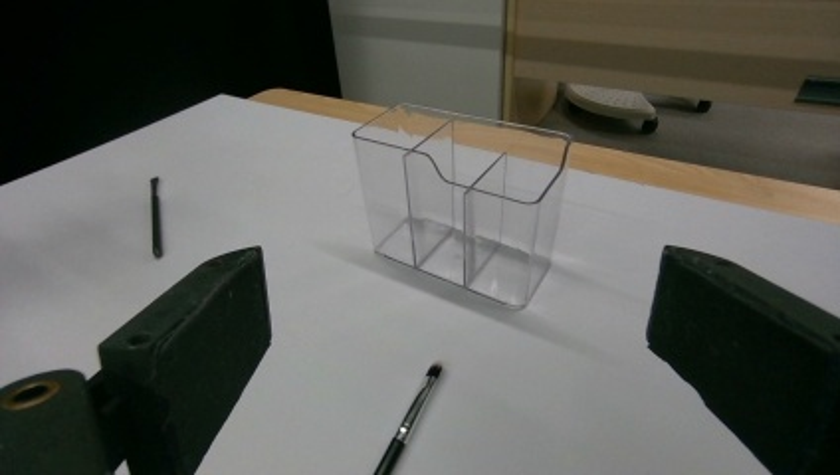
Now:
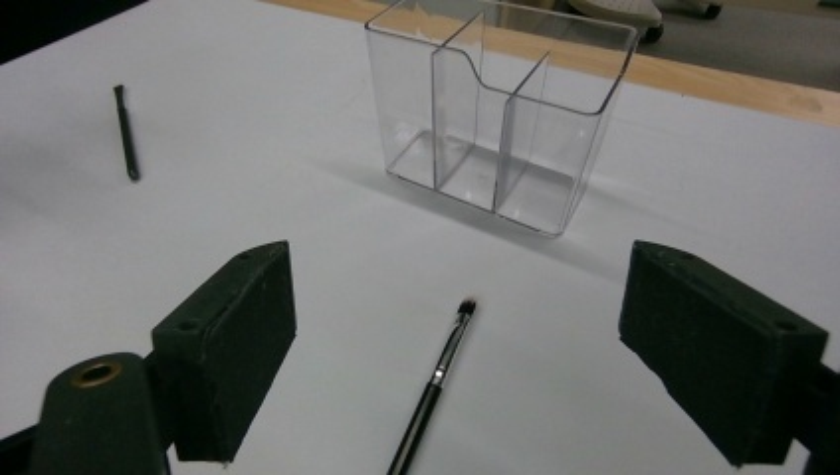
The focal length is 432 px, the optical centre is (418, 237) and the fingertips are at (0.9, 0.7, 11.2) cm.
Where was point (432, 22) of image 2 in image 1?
[415, 123]
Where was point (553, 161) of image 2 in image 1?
[521, 242]
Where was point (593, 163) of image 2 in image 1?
[550, 244]
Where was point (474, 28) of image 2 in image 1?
[445, 133]
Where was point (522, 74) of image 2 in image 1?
[480, 171]
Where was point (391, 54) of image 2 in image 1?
[373, 156]
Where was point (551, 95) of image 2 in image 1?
[506, 187]
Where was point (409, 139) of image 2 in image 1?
[396, 224]
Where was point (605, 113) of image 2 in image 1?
[545, 202]
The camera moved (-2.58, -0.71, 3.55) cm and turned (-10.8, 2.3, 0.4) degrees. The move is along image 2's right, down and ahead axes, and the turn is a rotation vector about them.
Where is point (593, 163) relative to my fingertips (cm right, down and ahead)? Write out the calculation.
Same point in image 1: (550, 244)
Lens distortion: small
With the camera's turn undone = (550, 244) rotated by (10.8, -2.3, -0.4) degrees = (533, 161)
Disparity in x = 533 − 593 = -60 px
Pixels from centre = 533 − 418 = 115 px
Depth = (focal length × move right − pixels from centre × move ahead) ÷ disparity = (432 × (-2.58) − 115 × 3.55) ÷ (-60) = (-1114.56 − 408.25) ÷ (-60) = -1522.81 ÷ (-60) = 25.4 cm
Right of the camera = (x − centre x) × depth ÷ focal length = (593 − 418) × 25.4 ÷ 432 = 10.3 cm
Down from the camera = (y − centre y) × depth ÷ focal length = (163 − 237) × 25.4 ÷ 432 = -4.4 cm
From the fingertips = (right, down, depth) − fingertips = (10.3, -4.4, 25.4) − (0.9, 0.7, 11.2) = (9.4, -5.1, 14.2) cm
Between the fingers? no
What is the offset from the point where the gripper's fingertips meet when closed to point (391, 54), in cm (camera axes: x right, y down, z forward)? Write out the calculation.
Same point in image 1: (373, 156)
Lens distortion: small
With the camera's turn undone = (373, 156) rotated by (10.8, -2.3, -0.4) degrees = (351, 67)
Disparity in x = 351 − 391 = -40 px
Pixels from centre = 351 − 418 = -67 px
Depth = (focal length × move right − pixels from centre × move ahead) ÷ disparity = (432 × (-2.58) − (-67) × 3.55) ÷ (-40) = (-1114.56 − (-237.85)) ÷ (-40) = -876.71 ÷ (-40) = 21.9 cm
Right of the camera = (x − centre x) × depth ÷ focal length = (391 − 418) × 21.9 ÷ 432 = -1.4 cm
Down from the camera = (y − centre y) × depth ÷ focal length = (54 − 237) × 21.9 ÷ 432 = -9.3 cm
From the fingertips = (right, down, depth) − fingertips = (-1.4, -9.3, 21.9) − (0.9, 0.7, 11.2) = (-2.3, -10.0, 10.7) cm
Between the fingers? no
